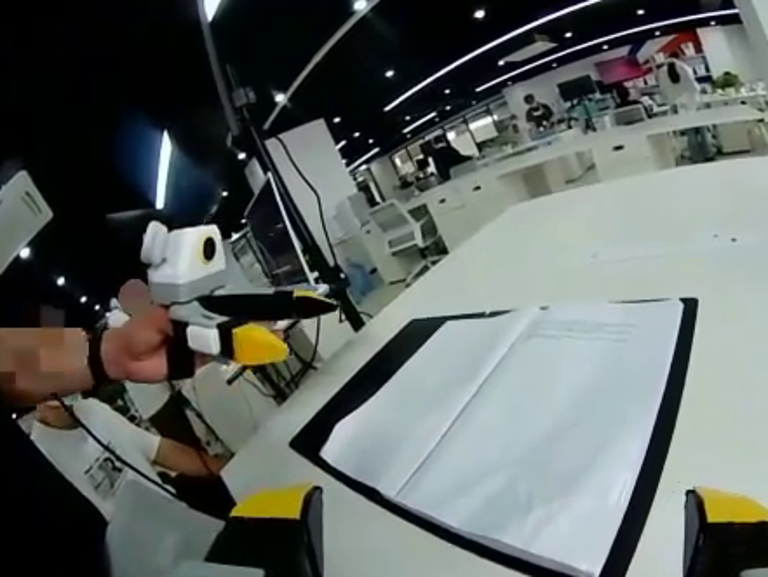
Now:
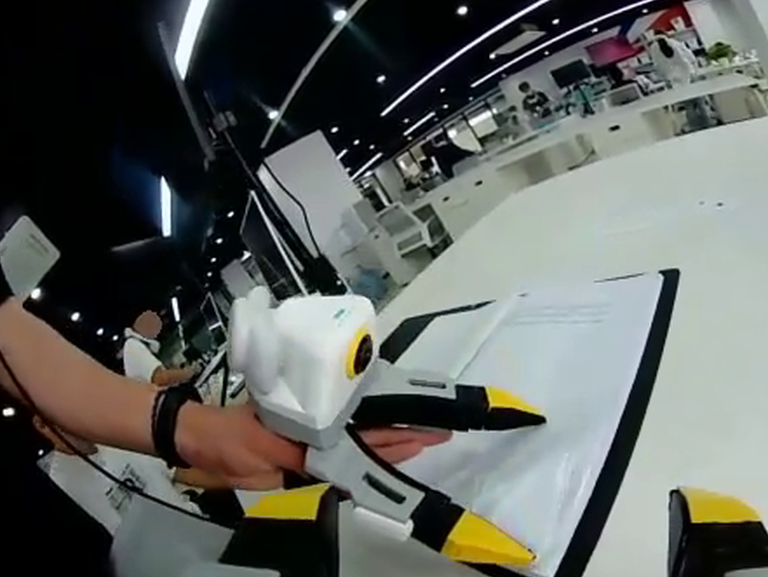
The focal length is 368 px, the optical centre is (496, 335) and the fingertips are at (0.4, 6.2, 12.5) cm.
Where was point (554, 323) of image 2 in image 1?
[578, 338]
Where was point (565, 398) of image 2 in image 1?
[593, 412]
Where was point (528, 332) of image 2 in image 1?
[553, 345]
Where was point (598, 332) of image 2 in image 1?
[622, 350]
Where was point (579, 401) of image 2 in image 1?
[609, 415]
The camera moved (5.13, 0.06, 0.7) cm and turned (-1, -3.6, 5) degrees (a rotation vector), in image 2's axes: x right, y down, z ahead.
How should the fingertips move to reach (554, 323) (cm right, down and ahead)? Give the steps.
Match in image 1: (578, 338)
Lens distortion: small
Without the rotation = (578, 338) rotated by (1, 3.6, -5) degrees = (602, 323)
Parallax in x = 602 − 554 = 48 px
Pixels from centre = 602 − 496 = 106 px
Depth = (focal length × move right − pixels from centre × move ahead) / parallax = (368 × 5.13 − 106 × 0.7) / 48 = (1887.84 − 74.2) / 48 = 1813.64 / 48 = 37.8 cm
Right of the camera = (x − centre x) × depth / focal length = (554 − 496) × 37.8 / 368 = 6.0 cm
Down from the camera = (y − centre y) × depth / focal length = (323 − 335) × 37.8 / 368 = -1.2 cm
Offset = (right, down, depth) − fingertips = (6.0, -1.2, 37.8) − (0.4, 6.2, 12.5) = (5.6, -7.4, 25.3) cm
Between the fingers? no
